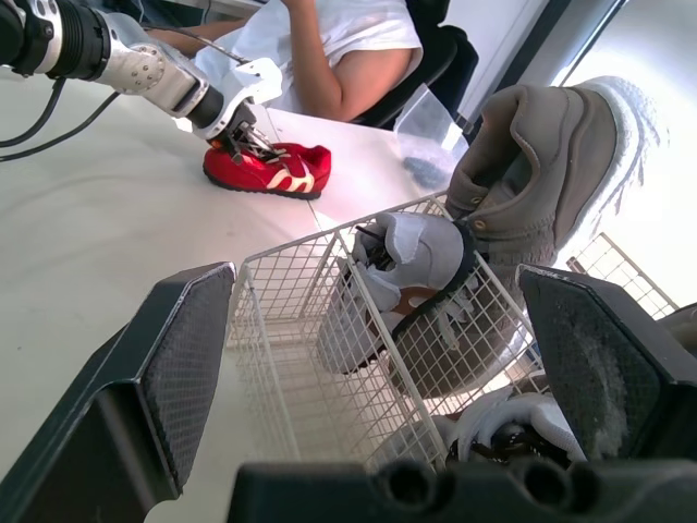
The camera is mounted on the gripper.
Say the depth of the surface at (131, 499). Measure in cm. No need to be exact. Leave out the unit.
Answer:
6
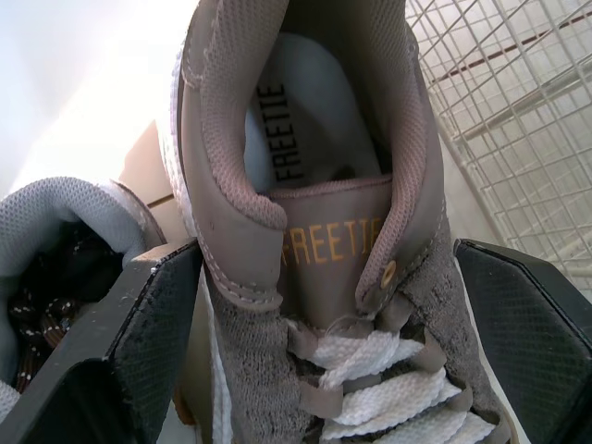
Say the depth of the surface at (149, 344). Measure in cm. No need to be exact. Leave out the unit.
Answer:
7
